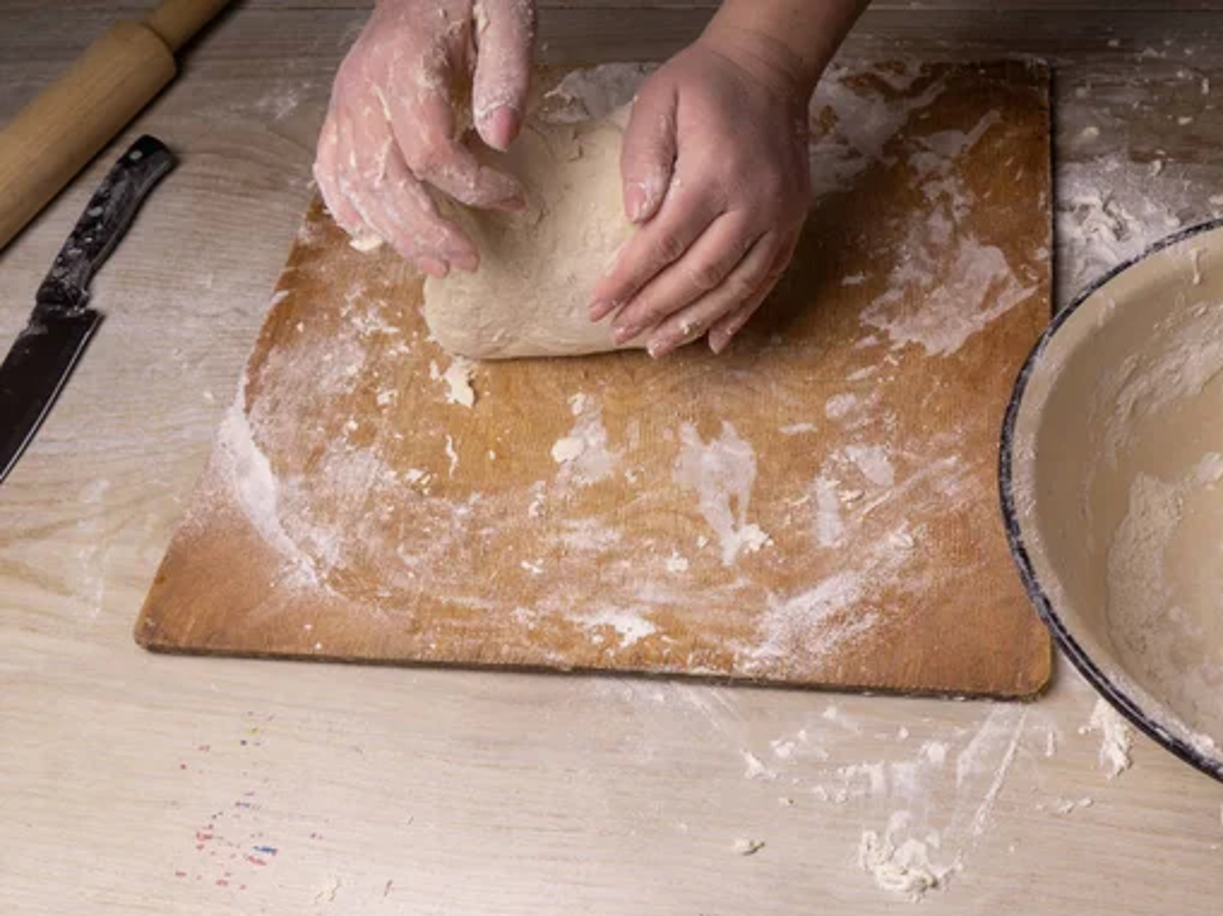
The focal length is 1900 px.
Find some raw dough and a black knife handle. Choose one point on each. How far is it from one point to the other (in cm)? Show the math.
Raw dough: at (539, 251), depth ≈ 92.3 cm
Black knife handle: at (104, 222), depth ≈ 106.7 cm
Difference across the image ≈ 26.0 cm
Depth difference = 106.7 - 92.3 = 14.4 cm
Distance = sqrt(difference across the image^2 + depth difference^2) = sqrt(26.0^2 + 14.4^2) = 29.7 cm
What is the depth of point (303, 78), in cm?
116.0
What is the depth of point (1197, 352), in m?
0.856
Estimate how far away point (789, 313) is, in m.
0.978
